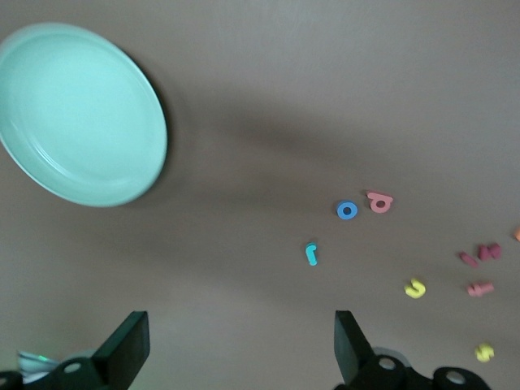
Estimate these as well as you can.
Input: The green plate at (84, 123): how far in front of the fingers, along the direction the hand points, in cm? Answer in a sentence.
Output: Ignoring sideways offset, the green plate at (84, 123) is ahead of the fingertips along the gripper's axis by 22.0 cm.
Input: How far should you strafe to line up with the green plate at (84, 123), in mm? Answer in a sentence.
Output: The sideways correction needed to align the end effector with the green plate at (84, 123) is 202 mm left.
